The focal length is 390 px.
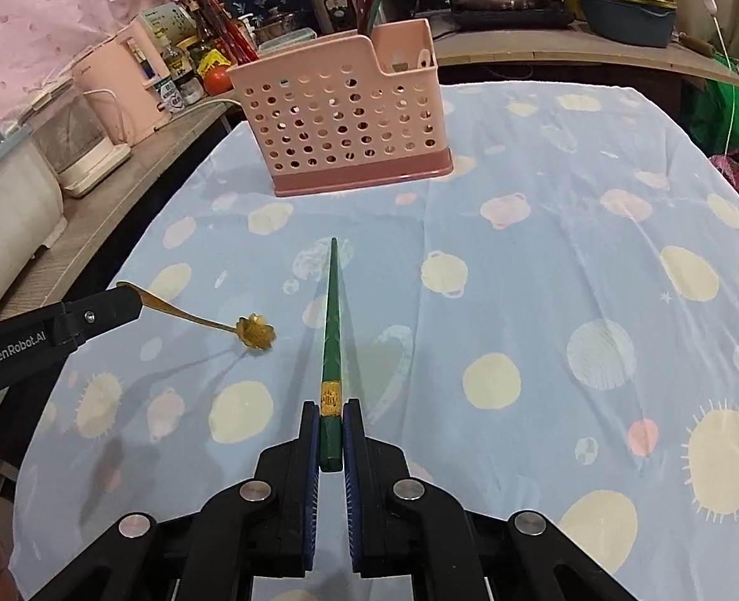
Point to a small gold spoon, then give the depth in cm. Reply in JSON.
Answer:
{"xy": [242, 330], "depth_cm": 26.0}

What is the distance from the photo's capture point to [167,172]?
523mm

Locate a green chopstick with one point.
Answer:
[332,323]

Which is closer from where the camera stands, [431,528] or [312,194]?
[431,528]

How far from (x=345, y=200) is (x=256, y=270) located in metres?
0.106

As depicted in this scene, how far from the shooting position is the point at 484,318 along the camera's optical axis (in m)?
0.239

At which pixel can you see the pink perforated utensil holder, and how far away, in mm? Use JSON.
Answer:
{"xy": [343, 121], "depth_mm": 327}

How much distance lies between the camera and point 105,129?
1.970ft

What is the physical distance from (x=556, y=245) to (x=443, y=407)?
0.148 m

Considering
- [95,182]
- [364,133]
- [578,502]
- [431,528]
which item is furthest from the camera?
[95,182]

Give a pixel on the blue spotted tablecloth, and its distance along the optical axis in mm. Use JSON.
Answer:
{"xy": [552, 272], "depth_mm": 247}

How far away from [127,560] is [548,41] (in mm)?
848

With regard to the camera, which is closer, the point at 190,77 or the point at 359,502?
the point at 359,502

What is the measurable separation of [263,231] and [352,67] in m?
0.173

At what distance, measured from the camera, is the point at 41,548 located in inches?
7.10

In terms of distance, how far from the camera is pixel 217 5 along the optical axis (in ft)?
0.961

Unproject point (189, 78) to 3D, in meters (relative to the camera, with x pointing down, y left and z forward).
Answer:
(-0.592, 0.453, 0.827)

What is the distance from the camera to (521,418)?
0.192m

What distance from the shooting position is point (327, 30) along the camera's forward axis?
0.819m

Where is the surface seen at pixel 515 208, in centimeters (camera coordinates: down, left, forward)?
(-7.5, -11.9, 29.7)

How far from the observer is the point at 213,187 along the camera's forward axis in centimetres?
44.9
